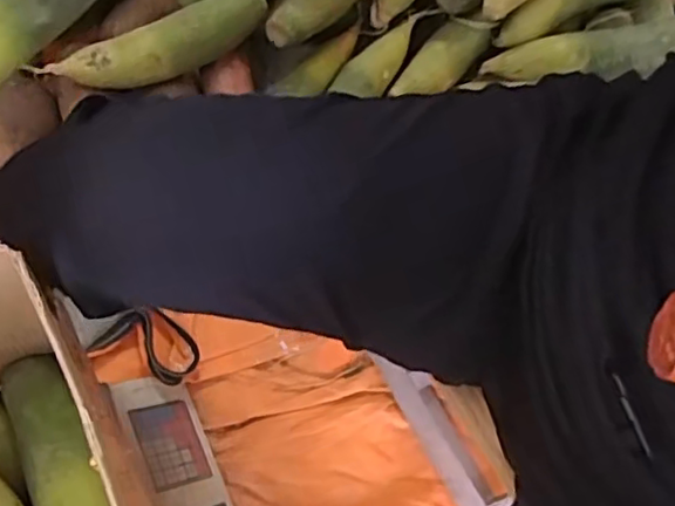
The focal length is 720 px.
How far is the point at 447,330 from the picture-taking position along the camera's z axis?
431mm

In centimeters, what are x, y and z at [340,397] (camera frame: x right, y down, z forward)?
(-0.2, 14.7, 72.3)

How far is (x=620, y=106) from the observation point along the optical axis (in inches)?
16.35

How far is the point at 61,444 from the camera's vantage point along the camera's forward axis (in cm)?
44.8

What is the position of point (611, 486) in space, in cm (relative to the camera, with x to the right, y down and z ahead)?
(12.4, 11.0, 35.5)

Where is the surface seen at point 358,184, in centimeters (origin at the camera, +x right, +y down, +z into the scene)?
(0.7, -3.4, 37.3)

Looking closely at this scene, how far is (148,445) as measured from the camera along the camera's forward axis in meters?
0.612

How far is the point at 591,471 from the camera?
14.16 inches

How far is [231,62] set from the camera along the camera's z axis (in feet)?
2.586

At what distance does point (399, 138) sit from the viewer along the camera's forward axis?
388mm

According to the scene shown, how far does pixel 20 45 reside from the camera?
1.038ft

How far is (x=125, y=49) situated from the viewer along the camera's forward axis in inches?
27.72
